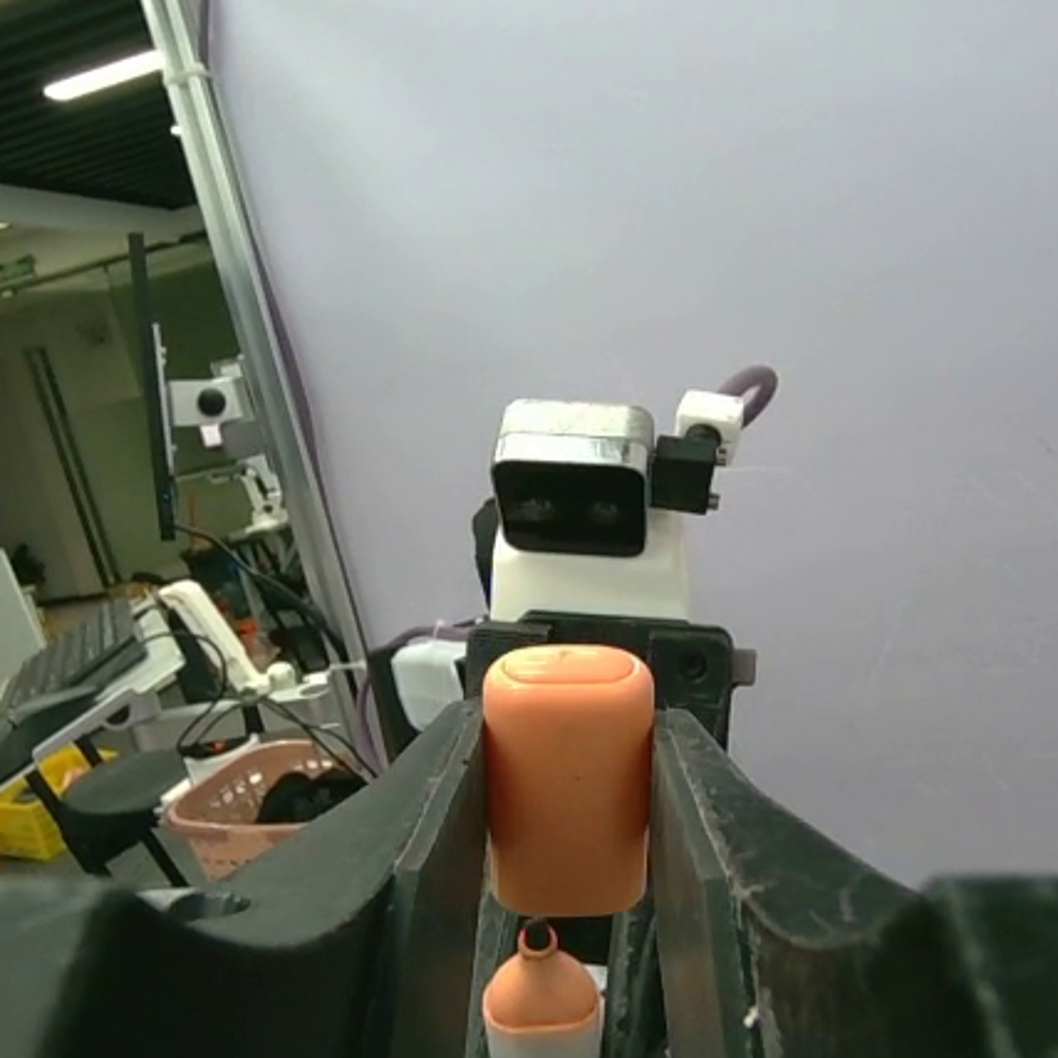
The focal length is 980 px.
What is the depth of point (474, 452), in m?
0.82
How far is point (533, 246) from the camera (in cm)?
75.6
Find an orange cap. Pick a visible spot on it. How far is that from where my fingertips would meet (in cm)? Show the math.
Where the fingertips would meet: pixel (569, 722), depth ≈ 14.9 cm
Orange cap: pixel (566, 707), depth ≈ 12.9 cm
Ahead = object depth − fingertip depth = 12.9 − 14.9 = -2.0 cm
Right of the fingertips ≈ 0.0 cm
Down from the fingertips ≈ -0.4 cm
Distance = √(ahead² + right² + down²) = √((-2.0)² + 0.0² + (-0.4)²) = 2.0 cm
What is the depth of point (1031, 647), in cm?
74.6
